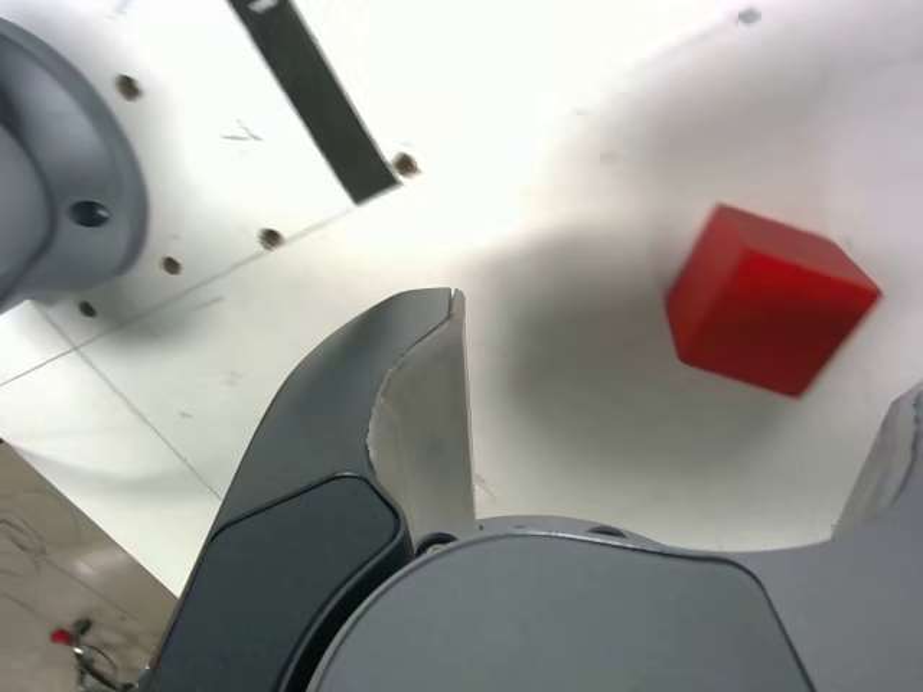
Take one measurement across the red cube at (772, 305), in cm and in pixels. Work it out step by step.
Actual span ~ 5.4 cm
Edges: (679, 275), (851, 332)
Apparent span = sqrt((851 - 679)**2 + (332 - 275)**2) = 181 px
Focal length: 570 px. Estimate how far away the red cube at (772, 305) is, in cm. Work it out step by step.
Depth = focal length * actual span / apparent span = 570 * 5.4 / 181 = 17.0 cm
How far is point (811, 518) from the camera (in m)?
0.25
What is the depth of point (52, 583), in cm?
187.3
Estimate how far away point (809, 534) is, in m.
0.26
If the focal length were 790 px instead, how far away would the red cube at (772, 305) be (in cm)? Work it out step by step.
Depth = focal length * actual span / apparent span = 790 * 5.4 / 181 = 23.6 cm
